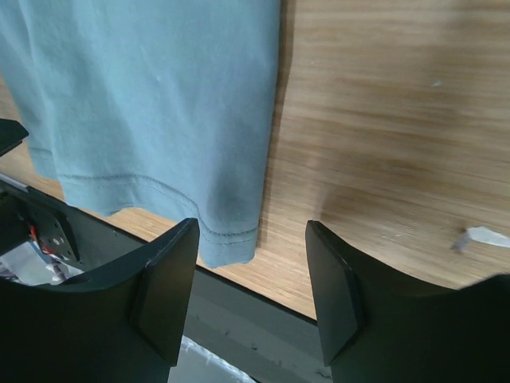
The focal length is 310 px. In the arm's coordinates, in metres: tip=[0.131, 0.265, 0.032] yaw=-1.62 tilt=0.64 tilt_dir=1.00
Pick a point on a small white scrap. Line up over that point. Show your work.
Small white scrap: pixel (482, 234)
Spot straight below the gripper: (273, 206)
Gap right in the image ≈ 0.088 m
Gap up in the image ≈ 0.020 m (measured in the arm's xy plane; from this camera angle, the point appears below the landing spot)
Image right, in the arm's axes = (cos(yaw), sin(yaw)) = (cos(-1.62), sin(-1.62)) = (-0.049, -0.999)
Image up, in the arm's axes = (-sin(yaw), cos(yaw)) = (0.999, -0.049)
Move = gap right × image right + gap up × image up = 0.088 × (-0.049, -0.999) + 0.020 × (0.999, -0.049) = (0.016, -0.089) m
Goal = tip + move = (0.131, 0.265) + (0.016, -0.089) = (0.147, 0.176) m
Length of the move = √(0.016² + (-0.089)²) = 0.090 m
Already lined up (within 0.02 m)? 0.090 ≥ 0.02, so no
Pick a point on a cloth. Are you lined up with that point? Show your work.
Cloth: pixel (144, 99)
Spot straight below the gripper: (273, 206)
Gap right in the image ≈ -0.076 m
Gap up in the image ≈ 0.047 m
Image right, in the arm's axes = (cos(yaw), sin(yaw)) = (cos(-1.62), sin(-1.62)) = (-0.049, -0.999)
Image up, in the arm's axes = (-sin(yaw), cos(yaw)) = (0.999, -0.049)
Move = gap right × image right + gap up × image up = -0.076 × (-0.049, -0.999) + 0.047 × (0.999, -0.049) = (0.051, 0.074) m
Goal = tip + move = (0.131, 0.265) + (0.051, 0.074) = (0.182, 0.339) m
Length of the move = √(0.051² + 0.074²) = 0.090 m
Lined up (within 0.02 m)? 0.090 ≥ 0.02, so no
